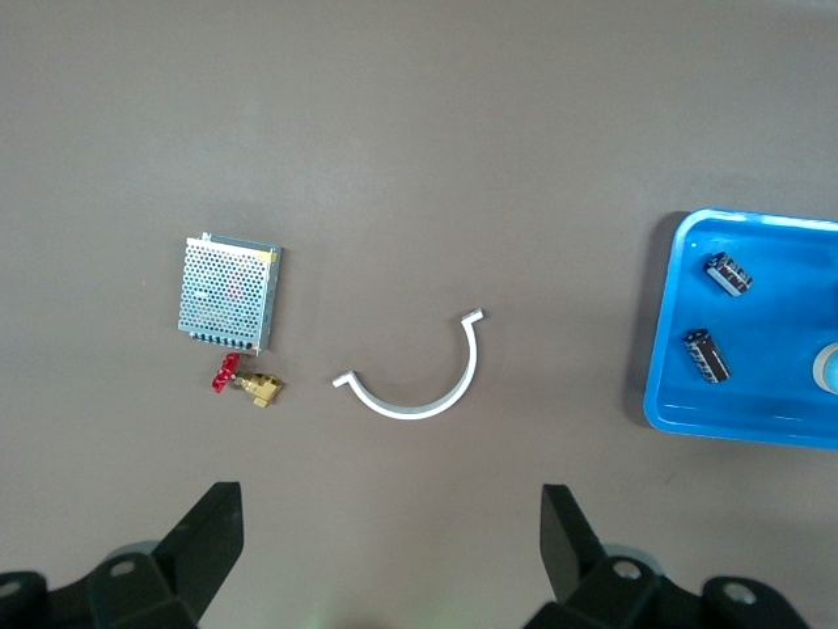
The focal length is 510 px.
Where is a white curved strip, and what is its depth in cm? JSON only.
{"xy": [432, 409], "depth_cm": 61.3}
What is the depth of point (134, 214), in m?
0.61
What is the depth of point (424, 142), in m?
0.58
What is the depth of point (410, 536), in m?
0.67
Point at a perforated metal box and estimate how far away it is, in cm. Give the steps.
Location: (231, 274)
Opposite edges: (220, 345), (235, 239)
Apparent size = √((235 − 220)² + (345 − 239)²) = 107 px
Actual size ≈ 12.7 cm
Depth = focal length × actual size / apparent size = 510 × 12.7 / 107 = 60.5 cm
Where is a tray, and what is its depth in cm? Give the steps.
Location: (769, 330)
Opposite edges: (739, 439), (761, 214)
Apparent size = √((761 − 739)² + (439 − 214)²) = 226 px
Actual size ≈ 26.3 cm
Depth = focal length × actual size / apparent size = 510 × 26.3 / 226 = 59.3 cm
